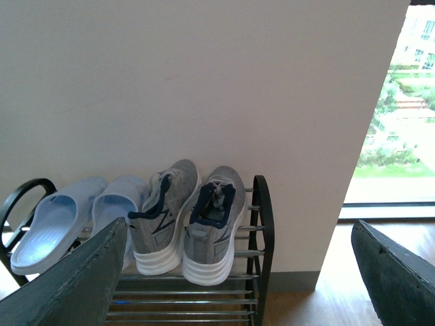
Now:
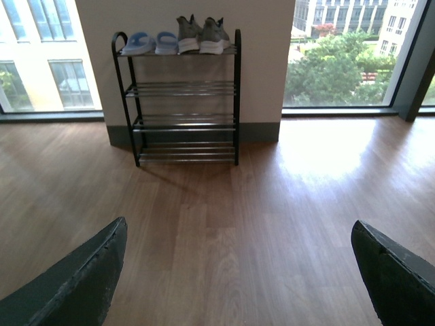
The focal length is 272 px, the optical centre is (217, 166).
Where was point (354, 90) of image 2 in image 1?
hidden
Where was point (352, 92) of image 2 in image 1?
hidden
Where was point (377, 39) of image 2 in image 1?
hidden
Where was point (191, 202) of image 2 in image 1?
hidden
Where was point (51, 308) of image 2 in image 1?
on the gripper
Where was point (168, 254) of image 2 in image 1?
hidden
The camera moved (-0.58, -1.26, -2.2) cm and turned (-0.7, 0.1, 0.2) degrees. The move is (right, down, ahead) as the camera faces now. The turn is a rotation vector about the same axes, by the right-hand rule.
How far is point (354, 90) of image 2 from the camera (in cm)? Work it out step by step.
In image 1: hidden, so can't triangulate
Estimated depth ≈ 168.5 cm
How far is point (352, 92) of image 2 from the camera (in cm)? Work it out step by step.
In image 1: hidden, so can't triangulate
Estimated depth ≈ 169.1 cm
